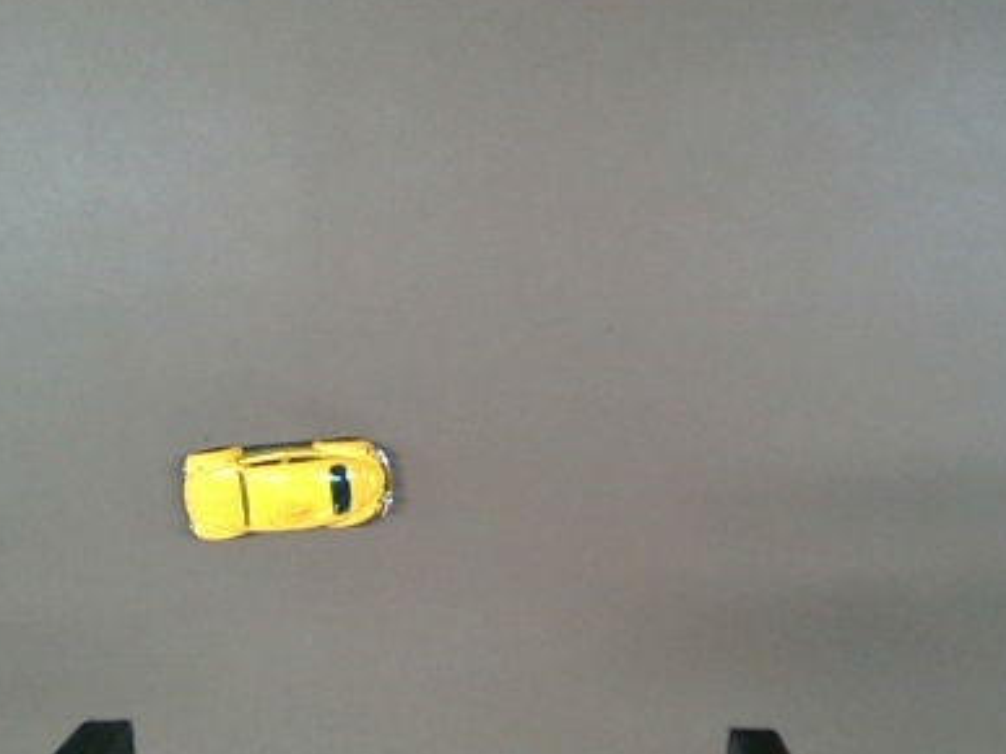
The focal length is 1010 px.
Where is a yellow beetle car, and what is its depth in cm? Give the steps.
Location: (305, 484)
Opposite edges: (185, 496), (389, 481)
Size in the image = √((389 − 185)² + (496 − 481)²) = 205 px
Real size ≈ 10.6 cm
Depth = focal length × real size / size in the image = 1010 × 10.6 / 205 = 52.2 cm
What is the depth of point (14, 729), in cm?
56.3
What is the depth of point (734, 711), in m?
0.563
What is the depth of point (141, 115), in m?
0.526
